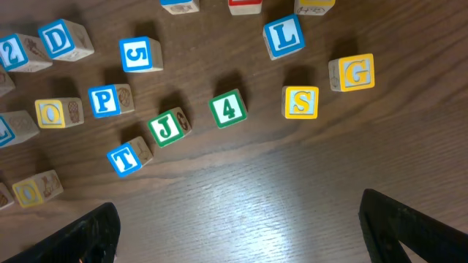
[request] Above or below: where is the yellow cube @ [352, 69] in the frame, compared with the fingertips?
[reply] Above.
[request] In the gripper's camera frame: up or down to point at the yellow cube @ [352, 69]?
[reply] Up.
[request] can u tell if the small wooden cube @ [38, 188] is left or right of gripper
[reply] Left.
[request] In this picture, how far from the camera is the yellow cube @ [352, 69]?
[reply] 8.3 inches.
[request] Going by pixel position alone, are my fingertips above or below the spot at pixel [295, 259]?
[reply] Above.
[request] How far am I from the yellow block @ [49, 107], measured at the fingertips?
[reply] 9.8 inches.
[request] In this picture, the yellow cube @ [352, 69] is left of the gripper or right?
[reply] Right.
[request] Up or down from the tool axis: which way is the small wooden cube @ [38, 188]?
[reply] Down.
